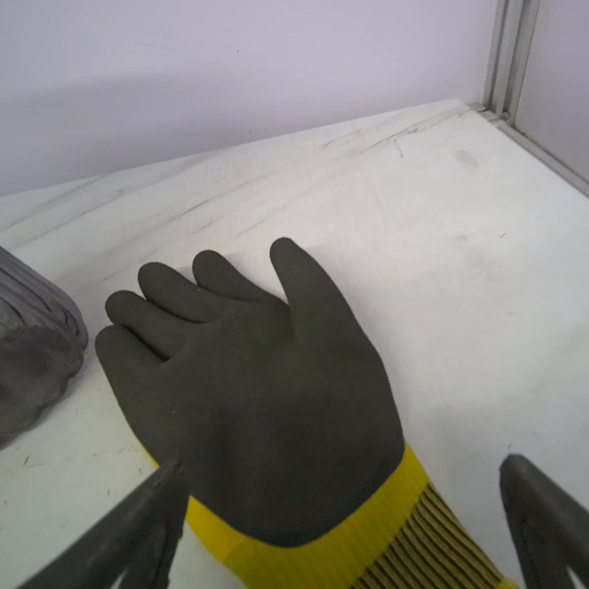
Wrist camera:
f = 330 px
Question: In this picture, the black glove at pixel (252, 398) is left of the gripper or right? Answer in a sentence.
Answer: Compared with the jaws, the black glove at pixel (252, 398) is off to the left.

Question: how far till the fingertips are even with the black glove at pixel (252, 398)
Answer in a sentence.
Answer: The gripper's remaining advance to be level with the black glove at pixel (252, 398) is 51 mm.

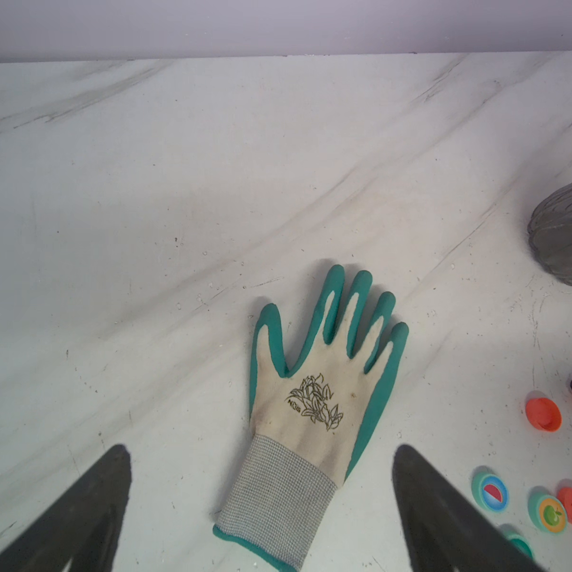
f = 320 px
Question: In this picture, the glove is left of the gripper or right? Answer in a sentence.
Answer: Compared with the jaws, the glove is off to the right.

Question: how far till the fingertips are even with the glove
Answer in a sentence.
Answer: The gripper's remaining advance to be level with the glove is 134 mm.

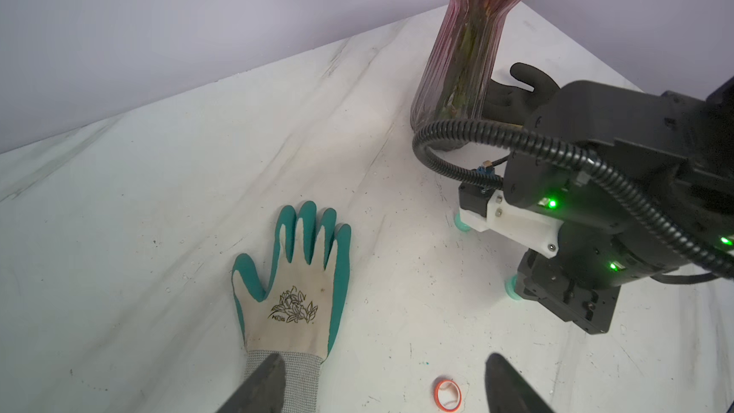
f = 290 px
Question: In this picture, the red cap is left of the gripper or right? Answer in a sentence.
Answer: Compared with the jaws, the red cap is off to the right.

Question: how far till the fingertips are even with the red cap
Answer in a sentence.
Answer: The gripper's remaining advance to be level with the red cap is 112 mm.

